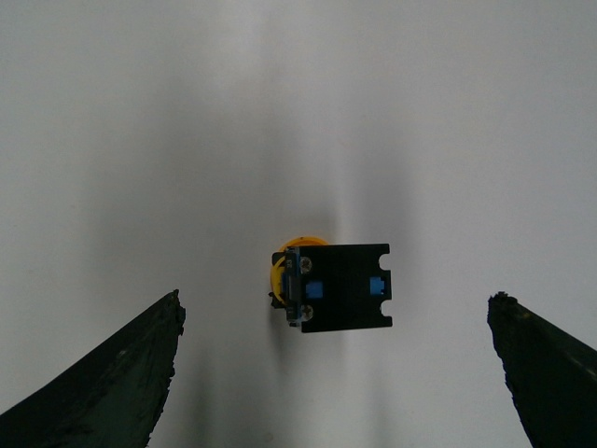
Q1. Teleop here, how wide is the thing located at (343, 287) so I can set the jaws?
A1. 28 mm

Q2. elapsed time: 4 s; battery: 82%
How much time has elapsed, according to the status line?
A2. 4 seconds

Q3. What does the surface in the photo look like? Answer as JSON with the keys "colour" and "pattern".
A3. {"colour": "light grey", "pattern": "plain"}

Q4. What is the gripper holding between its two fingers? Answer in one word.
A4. Nothing

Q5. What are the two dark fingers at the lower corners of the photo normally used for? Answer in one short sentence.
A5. They are used to grasp and hold objects.

